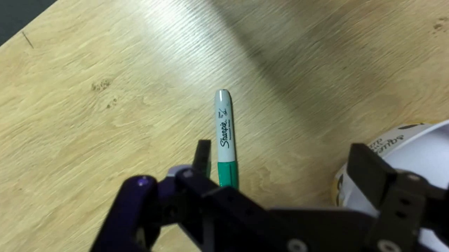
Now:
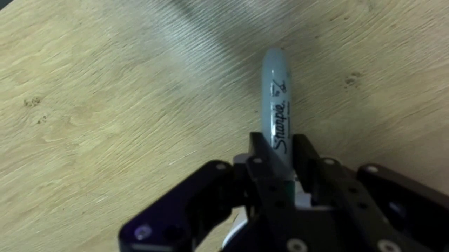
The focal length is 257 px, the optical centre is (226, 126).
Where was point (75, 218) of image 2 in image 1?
hidden
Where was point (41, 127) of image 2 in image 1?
[111, 111]
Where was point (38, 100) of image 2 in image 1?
[107, 83]
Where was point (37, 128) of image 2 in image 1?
[107, 113]
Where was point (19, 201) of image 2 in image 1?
[86, 198]
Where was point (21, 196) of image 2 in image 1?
[88, 192]
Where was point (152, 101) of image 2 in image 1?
[233, 70]
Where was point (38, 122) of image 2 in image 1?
[108, 106]
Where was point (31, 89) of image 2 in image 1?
[99, 72]
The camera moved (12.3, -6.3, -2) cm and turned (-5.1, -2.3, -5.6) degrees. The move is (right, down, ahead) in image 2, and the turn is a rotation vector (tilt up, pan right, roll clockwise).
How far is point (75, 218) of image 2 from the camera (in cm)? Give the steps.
In image 1: hidden, so can't triangulate
Estimated depth ≈ 37.2 cm
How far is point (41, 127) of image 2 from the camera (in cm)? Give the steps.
In image 1: (111, 111)
Lens distortion: small
Corrected for the turn = (111, 111) rotated by (5.1, 2.3, 5.6) degrees = (125, 78)
Shift in x = 125 - 41 = 84 px
Pixels from centre = 125 - 226 = -101 px
Depth = (focal length · move right - pixels from centre · move ahead) / shift = (257 · 12.3 - (-101) · (-2)) / 84 = (3161.1 - 202) / 84 = 2959.1 / 84 = 35.2 cm
